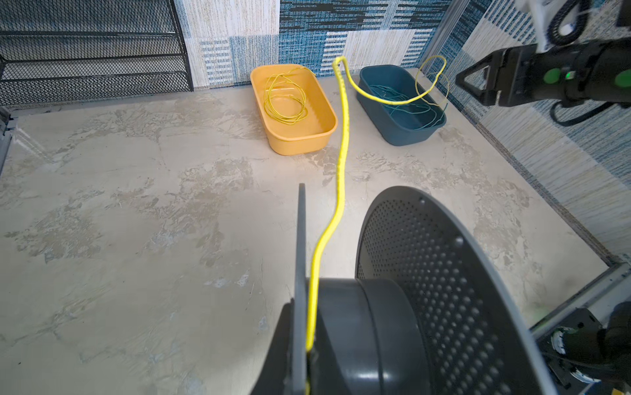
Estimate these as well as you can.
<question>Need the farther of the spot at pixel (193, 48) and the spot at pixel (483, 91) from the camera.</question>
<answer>The spot at pixel (193, 48).</answer>
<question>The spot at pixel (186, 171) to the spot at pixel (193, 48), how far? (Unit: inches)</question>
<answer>11.6 inches.</answer>
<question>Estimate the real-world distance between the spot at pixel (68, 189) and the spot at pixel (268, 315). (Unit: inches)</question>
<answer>16.4 inches.</answer>
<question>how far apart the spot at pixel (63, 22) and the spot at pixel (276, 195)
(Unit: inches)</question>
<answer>19.8 inches.</answer>
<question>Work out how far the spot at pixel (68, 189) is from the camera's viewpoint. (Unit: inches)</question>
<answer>15.8 inches.</answer>
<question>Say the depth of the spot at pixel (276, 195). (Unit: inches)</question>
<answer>17.9 inches.</answer>
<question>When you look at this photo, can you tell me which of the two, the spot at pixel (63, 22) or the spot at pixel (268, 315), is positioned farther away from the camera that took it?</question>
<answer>The spot at pixel (63, 22).</answer>
